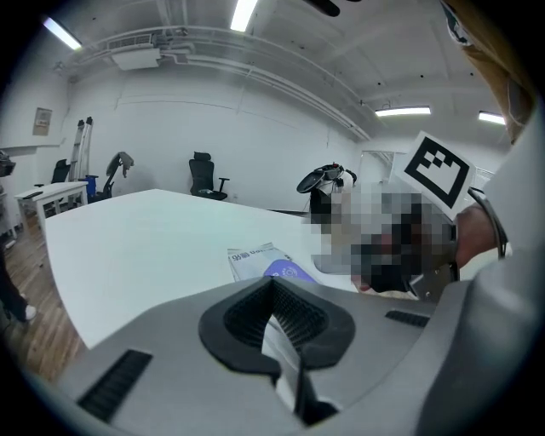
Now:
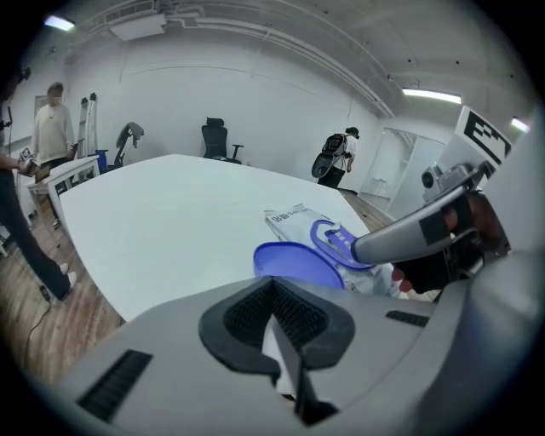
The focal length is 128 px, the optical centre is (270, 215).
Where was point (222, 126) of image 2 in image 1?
[209, 160]
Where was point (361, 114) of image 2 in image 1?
[339, 141]
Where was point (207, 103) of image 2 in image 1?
[195, 137]
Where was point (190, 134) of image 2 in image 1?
[178, 166]
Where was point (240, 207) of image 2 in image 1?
[202, 247]
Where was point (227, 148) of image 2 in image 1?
[214, 181]
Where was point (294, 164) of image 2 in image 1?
[279, 194]
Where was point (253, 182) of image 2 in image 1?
[224, 219]
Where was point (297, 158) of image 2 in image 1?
[282, 189]
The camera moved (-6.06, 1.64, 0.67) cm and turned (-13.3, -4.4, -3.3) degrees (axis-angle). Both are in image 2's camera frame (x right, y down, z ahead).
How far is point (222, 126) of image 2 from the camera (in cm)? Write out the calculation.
Match in image 1: (209, 160)
Lens distortion: too large to triangulate
Estimated depth ≈ 195.7 cm
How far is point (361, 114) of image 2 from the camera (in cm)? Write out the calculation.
Match in image 1: (339, 141)
Lens distortion: too large to triangulate
Estimated depth ≈ 248.9 cm
